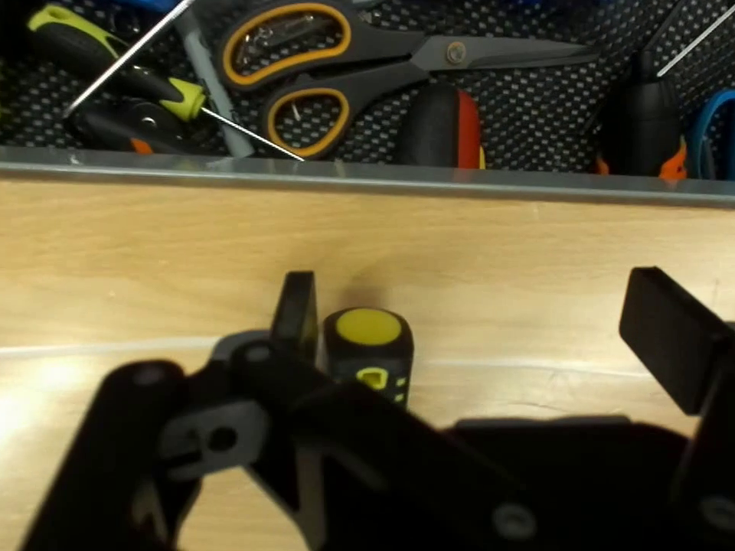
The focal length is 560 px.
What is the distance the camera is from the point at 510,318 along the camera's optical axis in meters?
0.236

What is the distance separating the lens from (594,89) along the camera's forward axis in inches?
15.23

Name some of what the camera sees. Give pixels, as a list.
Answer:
- stubby screwdriver (368, 354)

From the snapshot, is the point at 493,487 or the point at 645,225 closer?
the point at 493,487

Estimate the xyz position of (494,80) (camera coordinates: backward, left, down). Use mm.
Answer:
(-378, -86, -132)

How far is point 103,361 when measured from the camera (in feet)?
0.737

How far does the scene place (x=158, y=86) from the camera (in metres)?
0.341

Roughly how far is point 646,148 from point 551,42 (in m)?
0.097

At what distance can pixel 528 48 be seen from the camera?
0.368m

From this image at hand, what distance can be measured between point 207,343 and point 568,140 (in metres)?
0.298

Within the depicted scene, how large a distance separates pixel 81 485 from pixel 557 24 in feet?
1.261

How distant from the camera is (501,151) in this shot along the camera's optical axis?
39.8 centimetres

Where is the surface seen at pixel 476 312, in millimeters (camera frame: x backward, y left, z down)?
(-234, -46, 16)

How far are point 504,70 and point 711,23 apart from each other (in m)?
0.149

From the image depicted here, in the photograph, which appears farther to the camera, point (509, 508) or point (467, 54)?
point (467, 54)

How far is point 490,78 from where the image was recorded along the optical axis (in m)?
0.377

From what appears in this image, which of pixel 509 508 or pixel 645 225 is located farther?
pixel 645 225

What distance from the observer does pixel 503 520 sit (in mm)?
67
